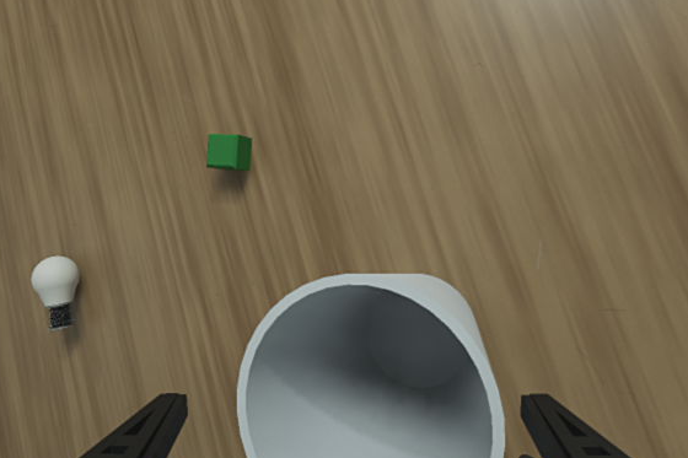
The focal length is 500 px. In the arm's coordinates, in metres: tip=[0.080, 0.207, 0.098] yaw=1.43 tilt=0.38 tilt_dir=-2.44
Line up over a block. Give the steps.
Block: at (229, 151)
Spot straight below the gripper: (419, 319)
Gap right in the picture ≈ -0.095 m
Gap up in the picture ≈ 0.083 m
Picture right, in the arm's axes = (cos(yaw), sin(yaw)) = (cos(1.43), sin(1.43)) = (0.140, 0.990)
Picture up, in the arm's axes = (-sin(yaw), cos(yaw)) = (-0.990, 0.140)
Move = gap right × picture right + gap up × picture up = -0.095 × (0.140, 0.990) + 0.083 × (-0.990, 0.140) = (-0.095, -0.082) m
Goal = tip + move = (0.080, 0.207) + (-0.095, -0.082) = (-0.015, 0.125) m
Length of the move = √((-0.095)² + (-0.082)²) = 0.125 m
Already lined up (within 0.02 m)? 0.125 ≥ 0.02, so no
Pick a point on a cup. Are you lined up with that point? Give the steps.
Cup: at (370, 377)
Spot straight below the gripper: (419, 319)
Gap right in the picture ≈ -0.021 m
Gap up in the picture ≈ -0.024 m
Picture right, in the arm's axes = (cos(yaw), sin(yaw)) = (cos(1.43), sin(1.43)) = (0.140, 0.990)
Picture up, in the arm's axes = (-sin(yaw), cos(yaw)) = (-0.990, 0.140)
Move = gap right × picture right + gap up × picture up = -0.021 × (0.140, 0.990) + (-0.024) × (-0.990, 0.140) = (0.021, -0.024) m
Goal = tip + move = (0.080, 0.207) + (0.021, -0.024) = (0.101, 0.183) m
Length of the move = √(0.021² + (-0.024)²) = 0.032 m
Lined up (within 0.02 m)? 0.032 ≥ 0.02, so no
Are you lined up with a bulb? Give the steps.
Bulb: at (57, 289)
Spot straight below the gripper: (419, 319)
Gap right in the picture ≈ -0.203 m
Gap up in the picture ≈ 0.009 m
Picture right, in the arm's axes = (cos(yaw), sin(yaw)) = (cos(1.43), sin(1.43)) = (0.140, 0.990)
Picture up, in the arm's axes = (-sin(yaw), cos(yaw)) = (-0.990, 0.140)
Move = gap right × picture right + gap up × picture up = -0.203 × (0.140, 0.990) + 0.009 × (-0.990, 0.140) = (-0.037, -0.200) m
Goal = tip + move = (0.080, 0.207) + (-0.037, -0.200) = (0.043, 0.007) m
Length of the move = √((-0.037)² + (-0.200)²) = 0.203 m
Lined up (within 0.02 m)? 0.203 ≥ 0.02, so no
